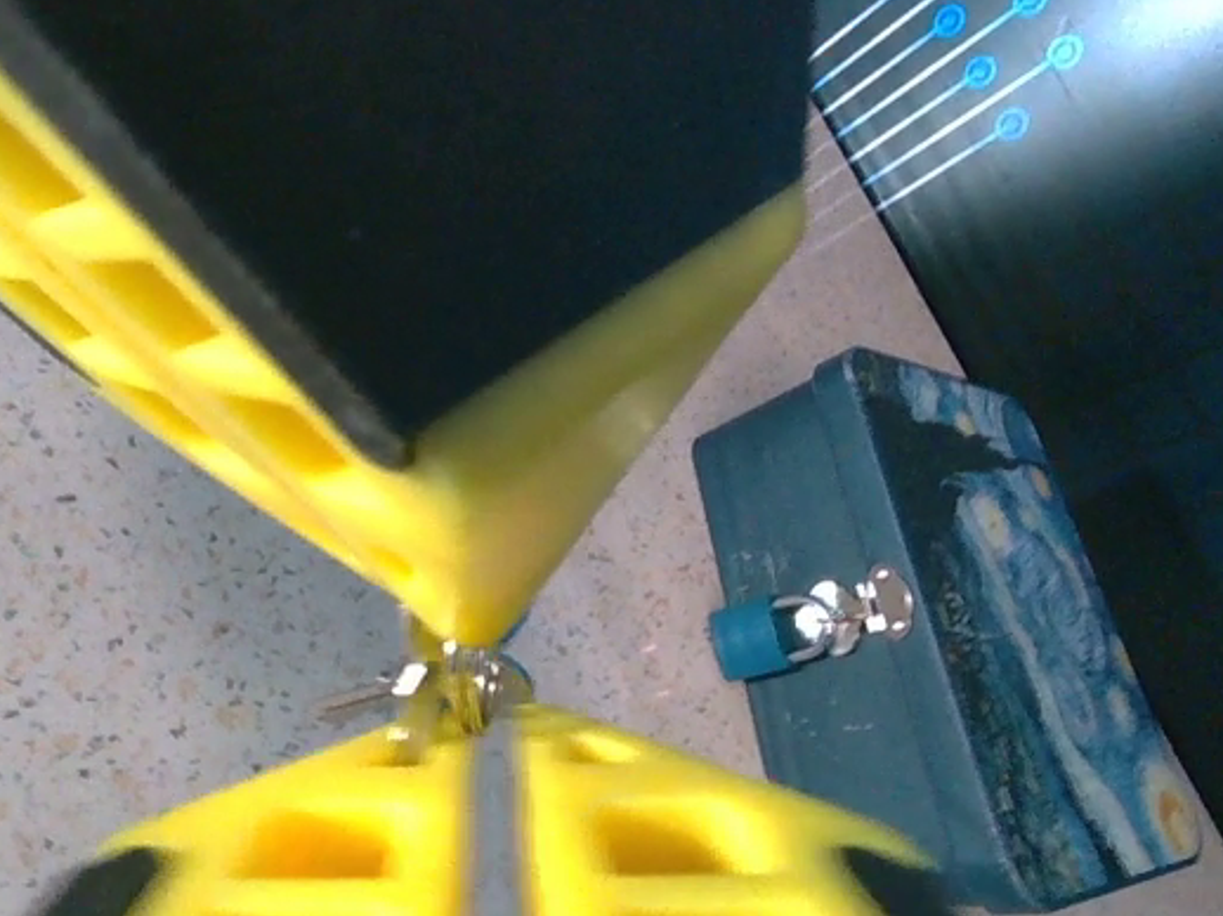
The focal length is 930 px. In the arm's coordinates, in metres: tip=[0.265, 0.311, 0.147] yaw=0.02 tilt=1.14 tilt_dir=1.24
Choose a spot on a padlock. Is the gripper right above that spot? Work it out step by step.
Padlock: pixel (759, 633)
Spot straight below the gripper: (94, 865)
Offset right in the image ≈ 0.194 m
Offset up in the image ≈ 0.079 m
Image right, in the arm's axes = (cos(yaw), sin(yaw)) = (cos(0.02), sin(0.02)) = (1.000, 0.020)
Image up, in the arm's axes = (-sin(yaw), cos(yaw)) = (-0.020, 1.000)
Move = offset right · image right + offset up · image up = 0.194 · (1.000, 0.020) + 0.079 · (-0.020, 1.000) = (0.192, 0.083) m
Goal = tip + move = (0.265, 0.311) + (0.192, 0.083) = (0.457, 0.394) m
Length of the move = √(0.192² + 0.083²) = 0.209 m
Lined up (within 0.02 m)? 0.209 ≥ 0.02, so no
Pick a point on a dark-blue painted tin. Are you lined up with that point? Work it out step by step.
Dark-blue painted tin: pixel (971, 633)
Spot straight below the gripper: (94, 865)
Offset right in the image ≈ 0.225 m
Offset up in the image ≈ 0.071 m
Image right, in the arm's axes = (cos(yaw), sin(yaw)) = (cos(0.02), sin(0.02)) = (1.000, 0.020)
Image up, in the arm's axes = (-sin(yaw), cos(yaw)) = (-0.020, 1.000)
Move = offset right · image right + offset up · image up = 0.225 · (1.000, 0.020) + 0.071 · (-0.020, 1.000) = (0.224, 0.075) m
Goal = tip + move = (0.265, 0.311) + (0.224, 0.075) = (0.489, 0.386) m
Length of the move = √(0.224² + 0.075²) = 0.236 m
Lined up (within 0.02 m)? 0.236 ≥ 0.02, so no
